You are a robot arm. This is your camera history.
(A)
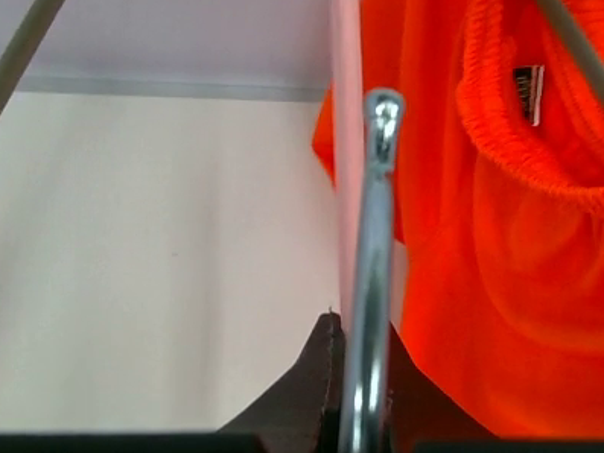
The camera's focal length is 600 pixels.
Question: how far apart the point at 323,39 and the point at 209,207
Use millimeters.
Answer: Approx. 209 mm

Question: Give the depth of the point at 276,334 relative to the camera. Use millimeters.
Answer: Approx. 563 mm

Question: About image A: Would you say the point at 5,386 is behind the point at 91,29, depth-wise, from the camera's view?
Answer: No

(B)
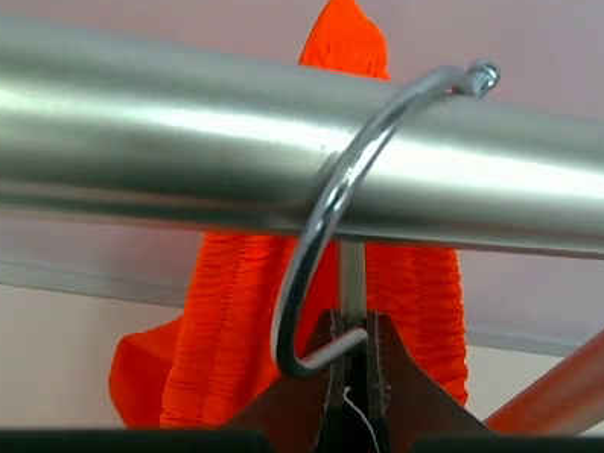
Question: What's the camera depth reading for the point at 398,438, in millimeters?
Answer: Approx. 71 mm

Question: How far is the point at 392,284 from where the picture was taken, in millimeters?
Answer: Approx. 163 mm

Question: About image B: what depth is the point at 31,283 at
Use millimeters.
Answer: Approx. 572 mm

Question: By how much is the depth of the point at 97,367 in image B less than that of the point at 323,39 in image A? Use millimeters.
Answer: 82 mm

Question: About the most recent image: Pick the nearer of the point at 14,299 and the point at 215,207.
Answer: The point at 215,207

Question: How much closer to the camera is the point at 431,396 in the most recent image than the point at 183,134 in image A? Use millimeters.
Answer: 561 mm

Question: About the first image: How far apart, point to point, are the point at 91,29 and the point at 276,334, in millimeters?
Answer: Approx. 351 mm

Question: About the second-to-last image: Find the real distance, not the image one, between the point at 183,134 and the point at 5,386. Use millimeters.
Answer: Approx. 294 mm

